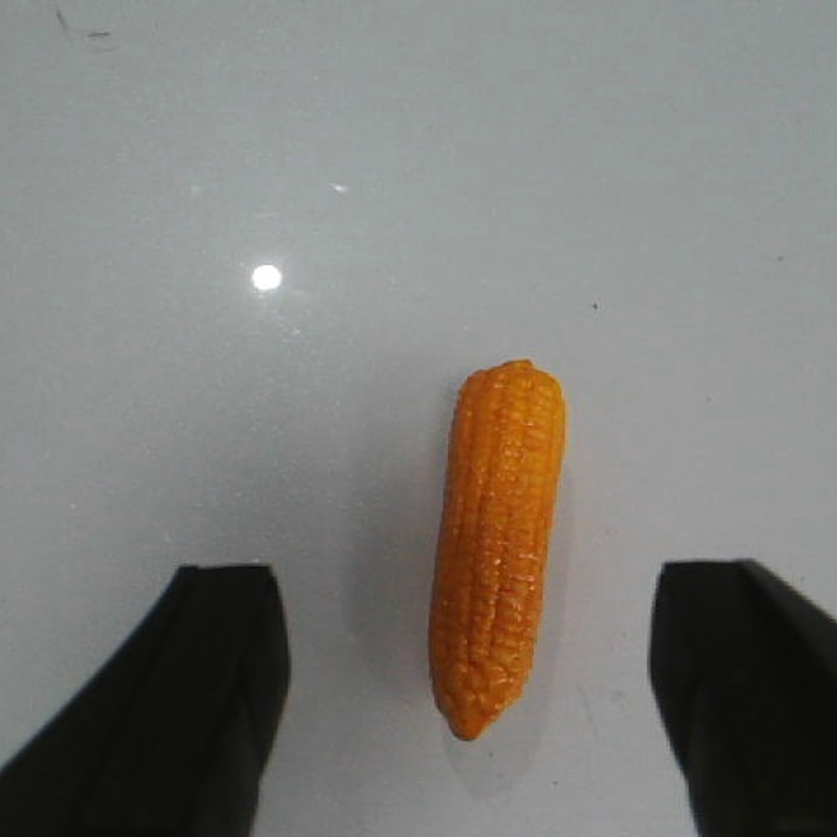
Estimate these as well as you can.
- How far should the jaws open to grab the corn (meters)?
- 0.038 m
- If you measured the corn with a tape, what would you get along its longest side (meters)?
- 0.135 m
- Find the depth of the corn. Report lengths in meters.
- 0.314 m
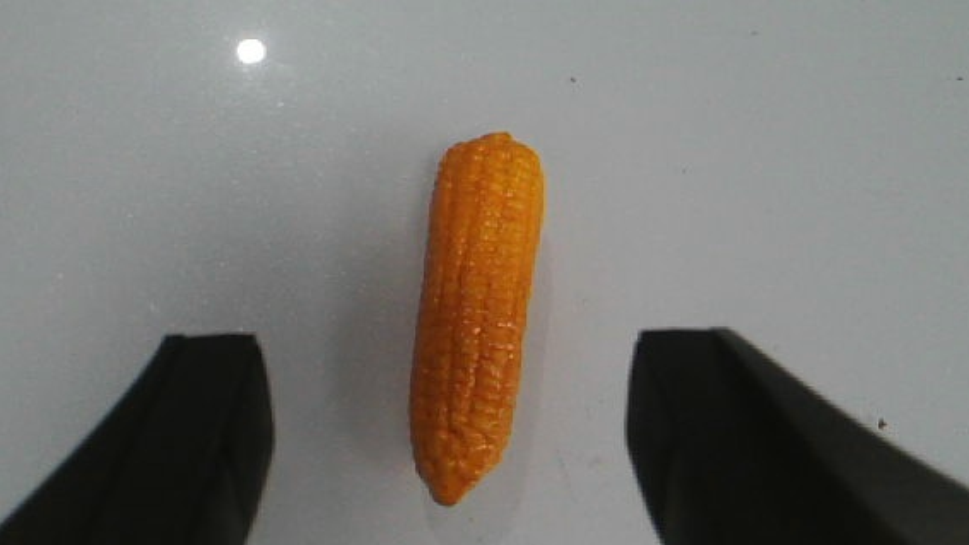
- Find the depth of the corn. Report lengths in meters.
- 0.314 m
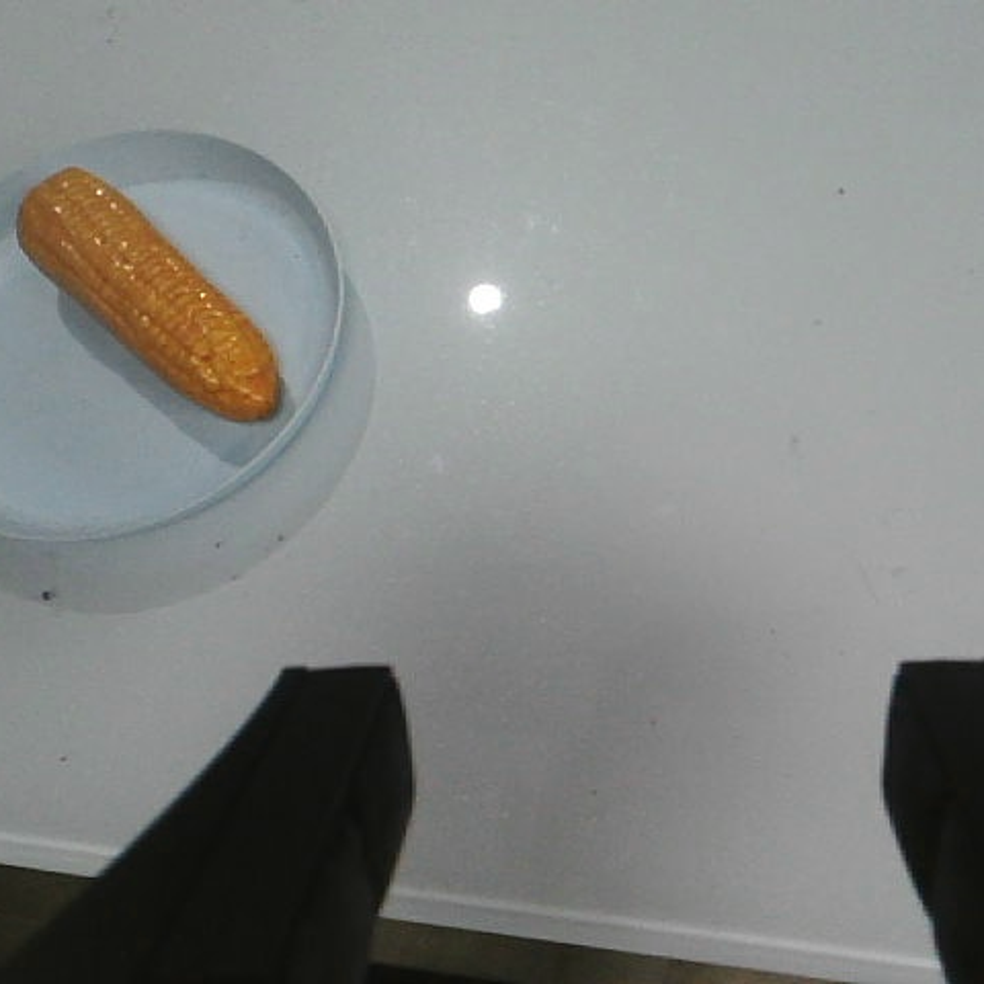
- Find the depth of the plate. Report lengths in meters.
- 0.402 m
